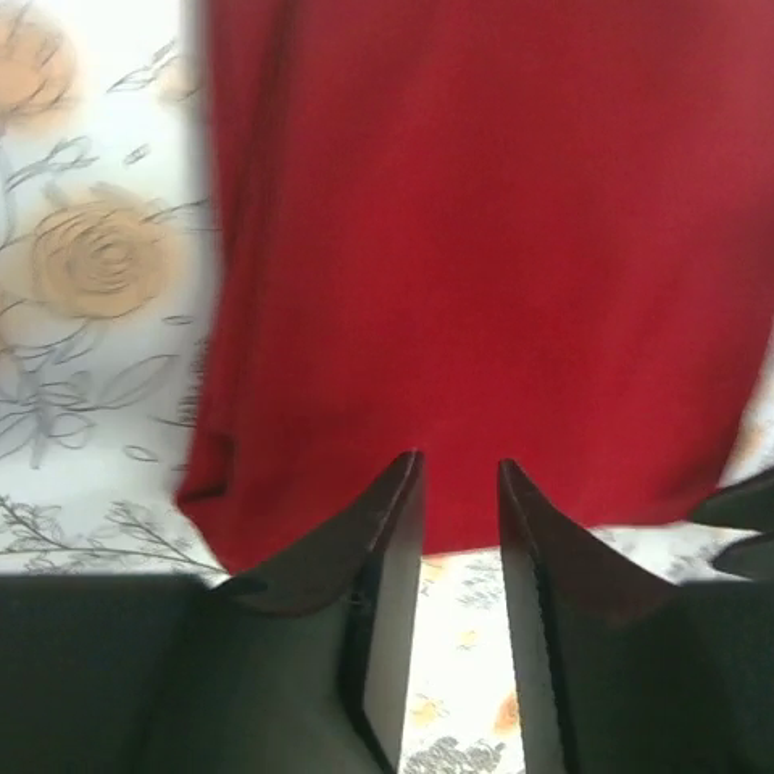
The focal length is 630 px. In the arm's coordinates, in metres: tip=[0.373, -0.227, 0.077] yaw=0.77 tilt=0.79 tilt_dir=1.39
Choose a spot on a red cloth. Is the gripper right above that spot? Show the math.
Red cloth: at (508, 213)
Spot straight below the gripper: (344, 394)
Offset right in the image ~ 0.063 m
Offset up in the image ~ 0.045 m
Image right, in the arm's axes = (cos(yaw), sin(yaw)) = (cos(0.77), sin(0.77)) = (0.718, 0.696)
Image up, in the arm's axes = (-sin(yaw), cos(yaw)) = (-0.696, 0.718)
Move = offset right * image right + offset up * image up = 0.063 * (0.718, 0.696) + 0.045 * (-0.696, 0.718) = (0.014, 0.076) m
Target = tip + move = (0.373, -0.227) + (0.014, 0.076) = (0.387, -0.151) m
Distance to move = sqrt(0.014**2 + 0.076**2) = 0.077 m
Lined up (within 0.02 m)? 0.077 >= 0.02, so no
